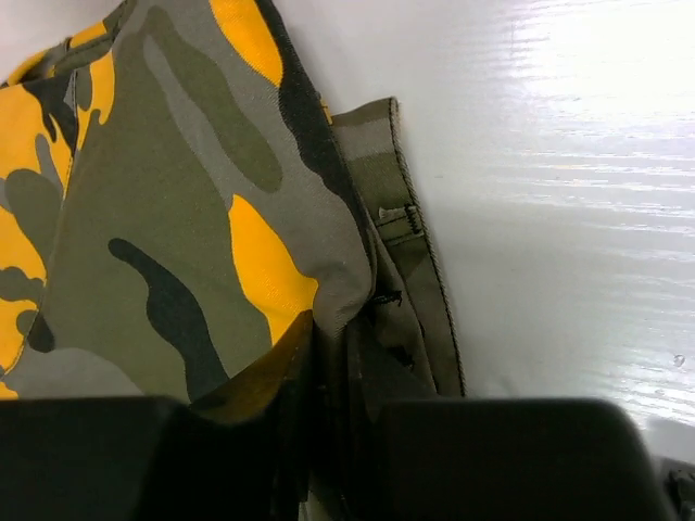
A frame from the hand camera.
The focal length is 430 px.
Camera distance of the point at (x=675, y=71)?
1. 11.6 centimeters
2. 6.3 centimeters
1. 11.6 centimeters
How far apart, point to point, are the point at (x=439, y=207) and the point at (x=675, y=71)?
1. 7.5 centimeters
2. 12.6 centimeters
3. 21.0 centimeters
1. 7.5 centimeters
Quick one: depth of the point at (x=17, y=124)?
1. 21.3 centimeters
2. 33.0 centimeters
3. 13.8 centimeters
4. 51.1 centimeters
1. 21.3 centimeters
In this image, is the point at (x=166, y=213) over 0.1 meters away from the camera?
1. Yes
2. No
1. Yes
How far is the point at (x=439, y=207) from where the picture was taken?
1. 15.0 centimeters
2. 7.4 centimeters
1. 15.0 centimeters
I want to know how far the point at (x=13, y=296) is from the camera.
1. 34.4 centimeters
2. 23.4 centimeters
2. 23.4 centimeters
